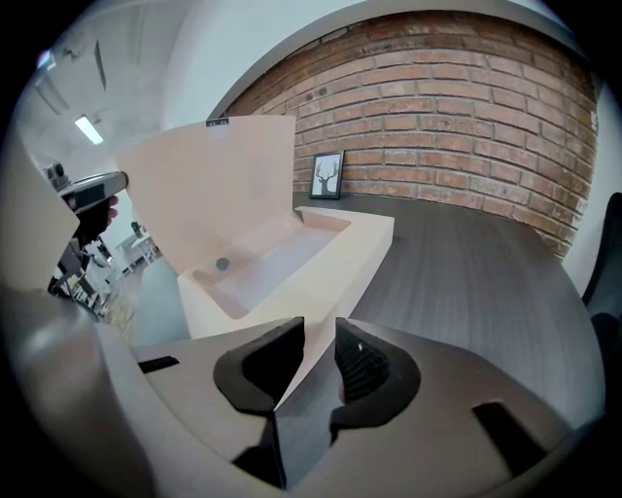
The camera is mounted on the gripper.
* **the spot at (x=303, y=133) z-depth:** 57.0 cm.
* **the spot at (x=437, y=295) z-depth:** 16.1 cm.
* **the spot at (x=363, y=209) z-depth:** 44.7 cm.
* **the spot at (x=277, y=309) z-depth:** 12.9 cm.
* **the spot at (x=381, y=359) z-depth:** 5.5 cm.
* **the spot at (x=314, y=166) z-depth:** 60.6 cm.
